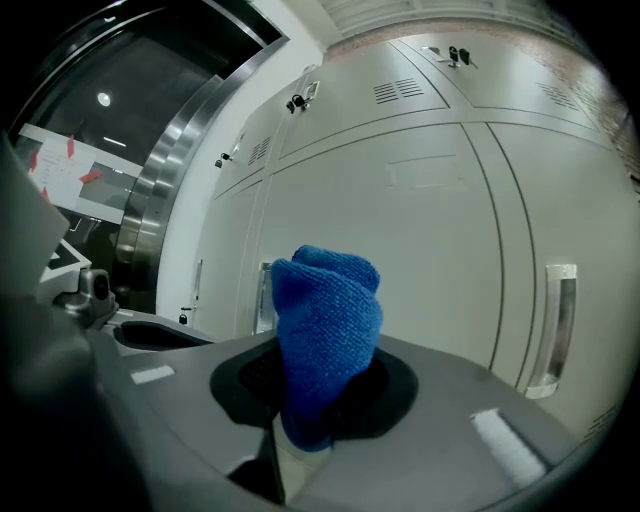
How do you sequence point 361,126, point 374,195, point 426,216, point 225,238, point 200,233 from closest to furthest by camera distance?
1. point 426,216
2. point 374,195
3. point 361,126
4. point 225,238
5. point 200,233

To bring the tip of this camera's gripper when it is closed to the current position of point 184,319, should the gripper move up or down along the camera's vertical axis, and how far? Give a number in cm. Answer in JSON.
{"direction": "down", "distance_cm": 11.6}

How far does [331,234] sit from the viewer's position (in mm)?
148

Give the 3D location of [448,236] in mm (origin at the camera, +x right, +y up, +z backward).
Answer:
(96, 13, -93)

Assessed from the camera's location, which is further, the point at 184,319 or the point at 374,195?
the point at 184,319

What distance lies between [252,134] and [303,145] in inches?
11.80

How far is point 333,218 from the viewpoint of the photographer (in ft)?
0.493

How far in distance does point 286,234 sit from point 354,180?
10.0 centimetres

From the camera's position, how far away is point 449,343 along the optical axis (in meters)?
0.078

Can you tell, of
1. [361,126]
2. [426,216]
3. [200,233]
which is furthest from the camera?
[200,233]

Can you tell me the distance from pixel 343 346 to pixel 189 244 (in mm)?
532

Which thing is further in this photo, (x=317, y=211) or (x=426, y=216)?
(x=317, y=211)

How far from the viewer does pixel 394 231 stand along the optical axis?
0.382 ft

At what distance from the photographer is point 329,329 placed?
5.6 cm

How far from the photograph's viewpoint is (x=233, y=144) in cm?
45.2

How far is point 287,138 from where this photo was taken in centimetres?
24.0

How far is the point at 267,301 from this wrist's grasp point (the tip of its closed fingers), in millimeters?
91

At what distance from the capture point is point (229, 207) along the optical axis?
30.1 centimetres

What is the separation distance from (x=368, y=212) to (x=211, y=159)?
1.951 feet

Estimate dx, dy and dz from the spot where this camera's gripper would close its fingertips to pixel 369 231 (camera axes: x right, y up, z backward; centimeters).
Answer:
(5.0, 7.3, -2.1)

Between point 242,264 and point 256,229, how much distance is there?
59 mm

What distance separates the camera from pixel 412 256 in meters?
0.105

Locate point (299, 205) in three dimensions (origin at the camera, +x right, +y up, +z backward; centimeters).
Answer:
(-2.5, 6.0, -18.0)

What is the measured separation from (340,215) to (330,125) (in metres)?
0.160

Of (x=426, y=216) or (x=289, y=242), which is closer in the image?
(x=426, y=216)

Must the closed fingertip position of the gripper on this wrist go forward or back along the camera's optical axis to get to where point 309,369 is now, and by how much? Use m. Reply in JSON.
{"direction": "back", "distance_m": 0.054}

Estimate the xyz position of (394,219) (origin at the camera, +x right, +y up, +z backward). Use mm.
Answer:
(63, 29, -118)
